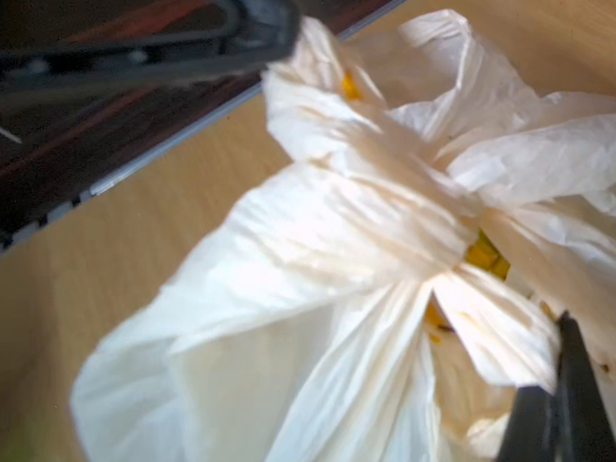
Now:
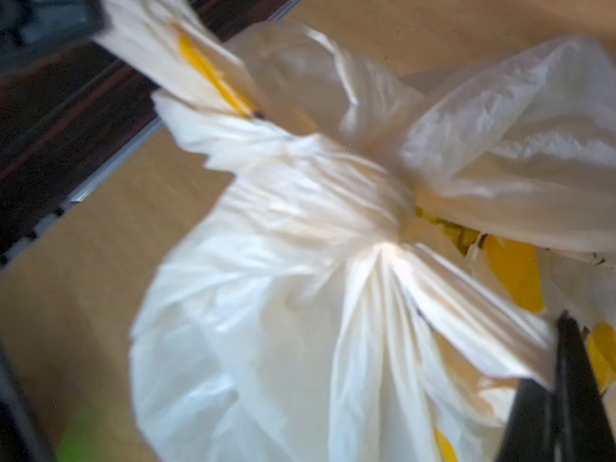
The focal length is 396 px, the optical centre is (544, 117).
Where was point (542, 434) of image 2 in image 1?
on the gripper
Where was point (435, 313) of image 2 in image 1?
moved
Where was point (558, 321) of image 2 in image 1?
on the gripper
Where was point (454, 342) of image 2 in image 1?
moved
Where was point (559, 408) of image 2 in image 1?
on the gripper
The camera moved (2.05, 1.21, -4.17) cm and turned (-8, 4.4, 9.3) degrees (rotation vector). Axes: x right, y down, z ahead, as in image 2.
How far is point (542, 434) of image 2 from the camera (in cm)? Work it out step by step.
In image 1: it moves with the camera, so can't triangulate
Estimated depth ≈ 6.5 cm
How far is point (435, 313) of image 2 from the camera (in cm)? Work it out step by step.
In image 1: it moved, so can't triangulate
Estimated depth ≈ 9.3 cm
